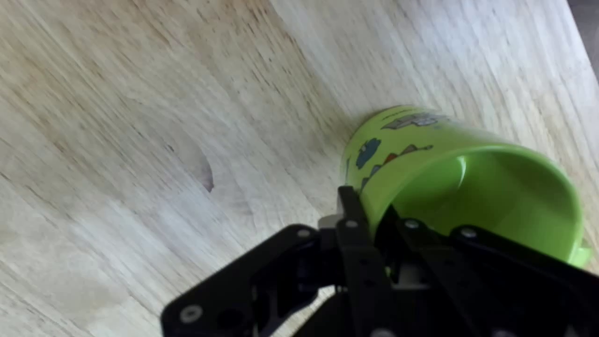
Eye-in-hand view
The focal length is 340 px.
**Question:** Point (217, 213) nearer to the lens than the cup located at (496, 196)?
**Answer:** no

